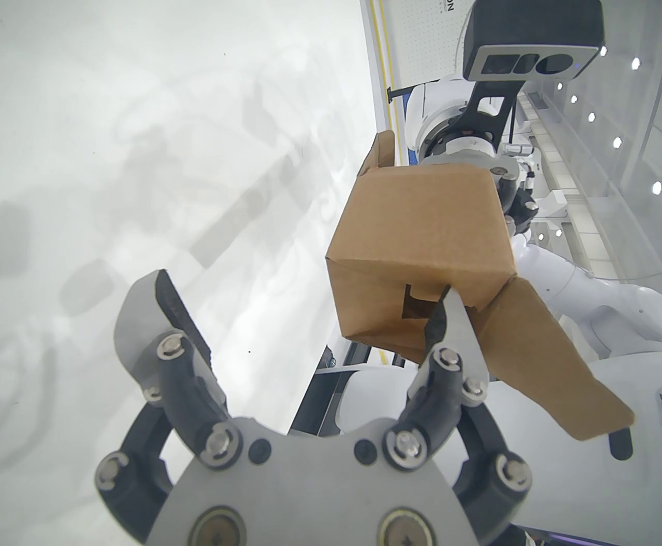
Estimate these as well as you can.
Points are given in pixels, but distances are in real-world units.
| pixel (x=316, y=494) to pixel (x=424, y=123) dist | 299 millimetres. |
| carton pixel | (x=418, y=227) |
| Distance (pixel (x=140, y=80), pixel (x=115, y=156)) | 55 millimetres. |
